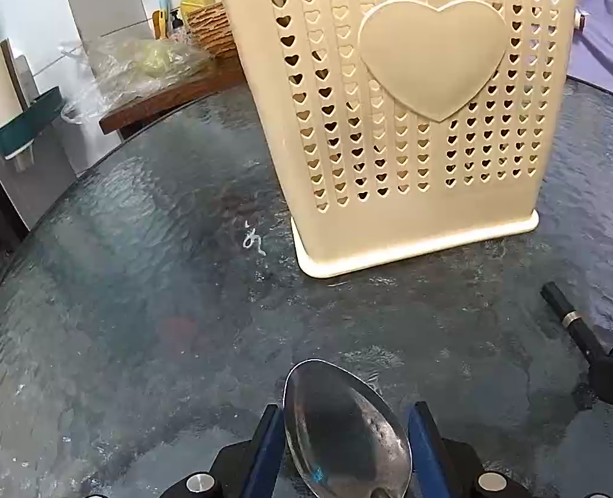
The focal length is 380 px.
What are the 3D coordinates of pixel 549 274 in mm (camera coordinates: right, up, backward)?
(119, -8, -156)

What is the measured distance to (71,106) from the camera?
67.9cm

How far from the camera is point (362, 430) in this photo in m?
0.106

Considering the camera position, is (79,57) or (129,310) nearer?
(129,310)

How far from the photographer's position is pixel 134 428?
0.141m

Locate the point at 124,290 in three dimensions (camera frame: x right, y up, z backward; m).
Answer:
(-0.116, -0.021, -0.217)

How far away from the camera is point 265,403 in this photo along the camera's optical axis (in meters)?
0.139

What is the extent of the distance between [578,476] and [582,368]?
0.048 m

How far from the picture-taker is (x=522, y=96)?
12.9 centimetres

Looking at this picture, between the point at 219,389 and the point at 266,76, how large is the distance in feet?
0.406

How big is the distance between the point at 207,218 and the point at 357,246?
0.122 meters

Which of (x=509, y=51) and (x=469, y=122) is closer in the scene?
(x=509, y=51)

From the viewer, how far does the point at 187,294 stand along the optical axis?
199 mm

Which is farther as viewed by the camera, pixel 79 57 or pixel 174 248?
pixel 79 57

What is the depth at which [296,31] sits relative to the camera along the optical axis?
0.355ft

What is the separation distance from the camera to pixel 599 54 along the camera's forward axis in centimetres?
49.5

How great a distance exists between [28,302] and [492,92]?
338 millimetres
